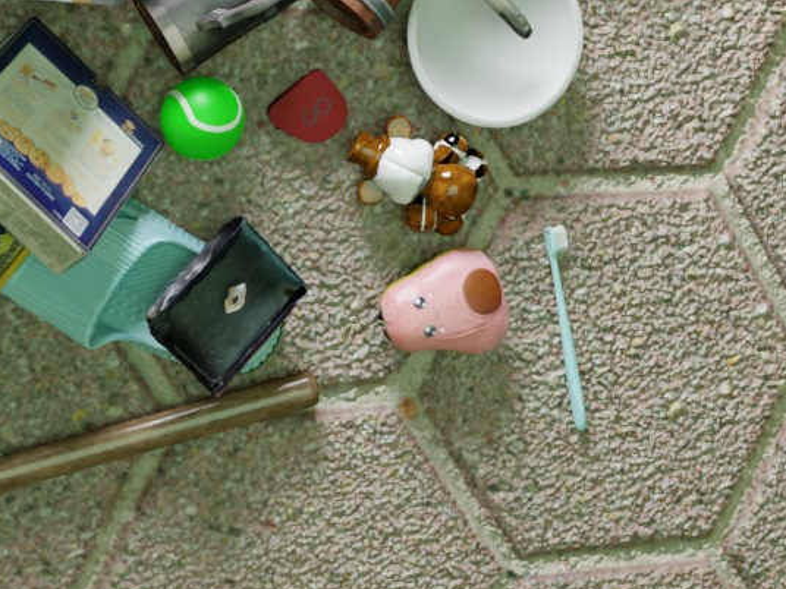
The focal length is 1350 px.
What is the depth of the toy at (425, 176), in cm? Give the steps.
Opposite edges: (350, 146), (477, 197)
Physical span ~ 11.0 cm
Span in pixels = sqrt((477 - 350)**2 + (197 - 146)**2) = 137 px
Distance = focal length * physical span / span in pixels = 1350 * 11.0 / 137 = 108.4 cm
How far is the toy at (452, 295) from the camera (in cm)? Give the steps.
Opposite edges: (378, 304), (507, 304)
Physical span ~ 10.6 cm
Span in pixels = 507 - 378 = 129 px
Distance = focal length * physical span / span in pixels = 1350 * 10.6 / 129 = 110.9 cm
